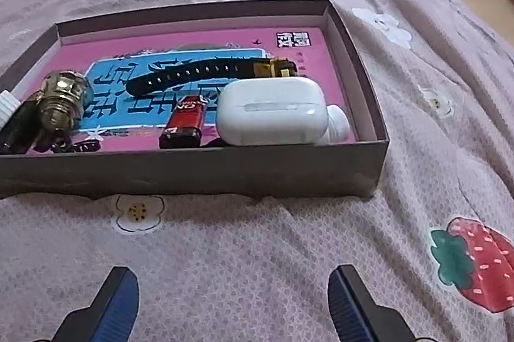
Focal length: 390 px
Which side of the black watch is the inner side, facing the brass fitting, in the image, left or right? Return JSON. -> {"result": "left"}
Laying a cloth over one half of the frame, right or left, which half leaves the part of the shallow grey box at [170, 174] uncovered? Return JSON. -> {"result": "right"}
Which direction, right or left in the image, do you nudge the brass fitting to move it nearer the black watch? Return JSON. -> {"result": "right"}
